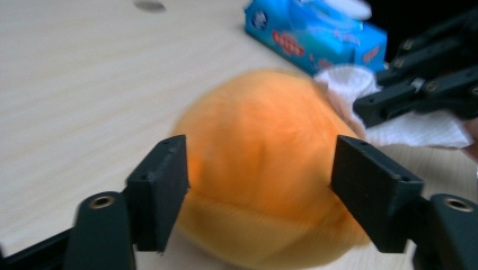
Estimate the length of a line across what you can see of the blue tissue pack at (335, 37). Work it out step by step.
Actual size: about 19.4 cm
Endpoints: (254, 37), (386, 37)
Size in pixels = 386 - 254 = 132 px
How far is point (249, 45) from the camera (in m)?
0.380
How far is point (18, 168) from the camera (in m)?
0.172
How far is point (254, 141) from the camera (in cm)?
13.8
